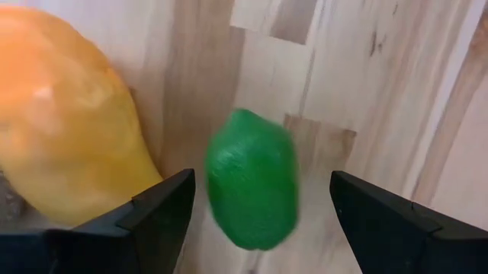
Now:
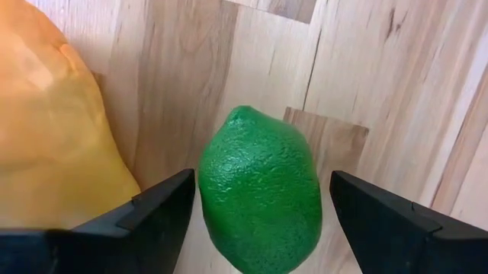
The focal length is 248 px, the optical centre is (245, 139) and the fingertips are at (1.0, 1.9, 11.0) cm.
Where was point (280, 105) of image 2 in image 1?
[281, 111]
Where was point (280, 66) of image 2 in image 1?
[280, 79]
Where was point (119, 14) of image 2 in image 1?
[148, 41]
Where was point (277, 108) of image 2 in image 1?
[278, 114]
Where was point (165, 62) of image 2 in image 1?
[185, 78]
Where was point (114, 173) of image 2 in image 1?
[145, 168]
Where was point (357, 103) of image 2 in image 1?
[346, 110]
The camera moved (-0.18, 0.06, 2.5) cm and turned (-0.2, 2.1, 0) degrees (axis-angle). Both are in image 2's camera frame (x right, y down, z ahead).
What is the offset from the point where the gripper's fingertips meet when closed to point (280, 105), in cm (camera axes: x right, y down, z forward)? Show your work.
In image 1: (281, 111)
Lens distortion: small
With the camera's turn undone = (281, 111) rotated by (0.2, -2.1, 0) degrees = (272, 110)
Disparity in x = 272 - 280 = -8 px, too small to triangulate
Estimated depth ≈ 12.6 cm
Right of the camera = (x - centre x) · depth / focal length = (280 - 245) · 12.6 / 248 = 1.8 cm
Down from the camera = (y - centre y) · depth / focal length = (105 - 139) · 12.6 / 248 = -1.7 cm
From the fingertips = (right, down, depth) - fingertips = (1.8, -1.7, 12.6) - (1.0, 1.9, 11.0) = (0.8, -3.6, 1.6) cm
Between the fingers? no
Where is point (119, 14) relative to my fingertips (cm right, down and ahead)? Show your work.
In image 1: (148, 41)
Lens distortion: small
With the camera's turn undone = (148, 41) rotated by (0.2, -2.1, 0) degrees = (137, 38)
Disparity in y = 38 - 14 = 24 px
Pixels from centre = 38 - 139 = -101 px
Depth = (focal length · move down - pixels from centre · move ahead) / disparity = (248 · 0.06 - (-101) · 2.5) / 24 = (14.88 - (-252.5)) / 24 = 267.38 / 24 = 11.1 cm
Right of the camera = (x - centre x) · depth / focal length = (119 - 245) · 11.1 / 248 = -5.6 cm
Down from the camera = (y - centre y) · depth / focal length = (14 - 139) · 11.1 / 248 = -5.6 cm
From the fingertips = (right, down, depth) - fingertips = (-5.6, -5.6, 11.1) - (1.0, 1.9, 11.0) = (-6.6, -7.5, 0.1) cm
Between the fingers? no
